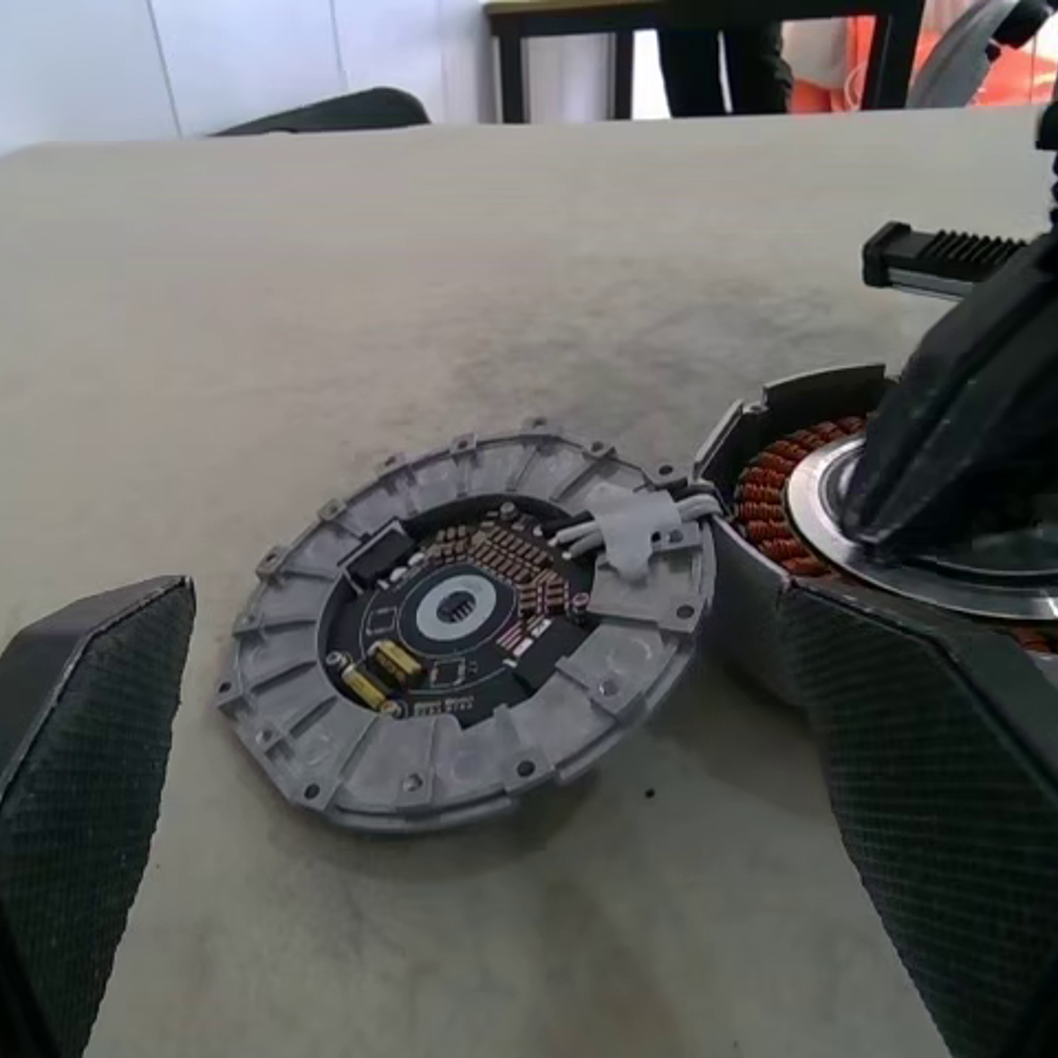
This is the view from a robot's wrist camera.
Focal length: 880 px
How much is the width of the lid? Close to 9.7 cm.
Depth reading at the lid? Roughly 15.8 cm.
